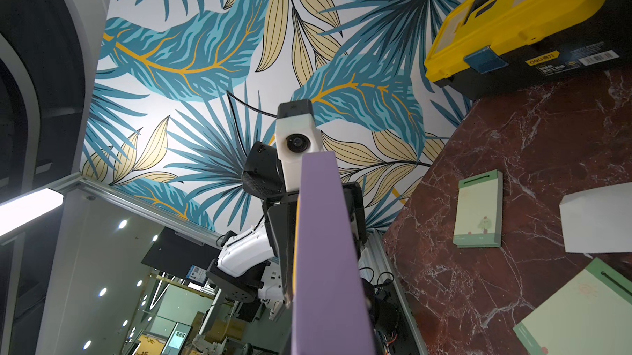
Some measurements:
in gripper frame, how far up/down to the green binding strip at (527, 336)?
Shift 24.7 cm down.

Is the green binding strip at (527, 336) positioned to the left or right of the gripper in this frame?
Hmm, right.

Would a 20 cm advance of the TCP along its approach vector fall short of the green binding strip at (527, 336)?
no

